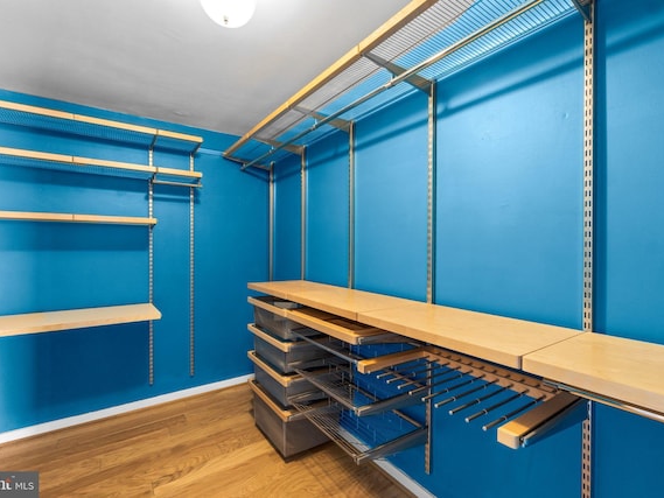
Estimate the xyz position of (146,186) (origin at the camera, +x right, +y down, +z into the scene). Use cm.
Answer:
(-149, -51, 254)

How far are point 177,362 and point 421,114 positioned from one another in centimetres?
265

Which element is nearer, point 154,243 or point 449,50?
point 449,50

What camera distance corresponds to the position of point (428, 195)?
1539 mm

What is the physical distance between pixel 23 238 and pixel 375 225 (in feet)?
7.69

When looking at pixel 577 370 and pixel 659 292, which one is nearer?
pixel 577 370

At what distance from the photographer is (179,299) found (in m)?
2.70

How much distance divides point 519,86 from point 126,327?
9.57 feet

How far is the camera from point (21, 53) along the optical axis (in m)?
1.68

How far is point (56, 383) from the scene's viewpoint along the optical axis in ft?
7.35

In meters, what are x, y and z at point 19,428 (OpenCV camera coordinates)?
(-2.09, 1.20, 2.12)

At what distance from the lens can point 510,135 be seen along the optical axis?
1.25m

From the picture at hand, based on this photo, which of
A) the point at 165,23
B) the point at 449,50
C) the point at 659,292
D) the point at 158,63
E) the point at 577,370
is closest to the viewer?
the point at 577,370

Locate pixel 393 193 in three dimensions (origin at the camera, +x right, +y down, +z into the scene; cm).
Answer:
(34, -31, 175)

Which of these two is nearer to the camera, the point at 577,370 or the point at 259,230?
the point at 577,370

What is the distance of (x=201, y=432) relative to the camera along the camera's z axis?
7.26ft

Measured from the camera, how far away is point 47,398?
2208 millimetres

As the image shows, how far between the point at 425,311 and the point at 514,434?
2.09 ft

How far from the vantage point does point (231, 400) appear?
267 centimetres

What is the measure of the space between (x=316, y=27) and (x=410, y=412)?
1937 millimetres

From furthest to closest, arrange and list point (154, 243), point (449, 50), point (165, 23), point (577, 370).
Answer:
point (154, 243), point (165, 23), point (449, 50), point (577, 370)

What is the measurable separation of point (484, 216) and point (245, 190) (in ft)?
7.43

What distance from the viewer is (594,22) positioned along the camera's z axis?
40.1 inches
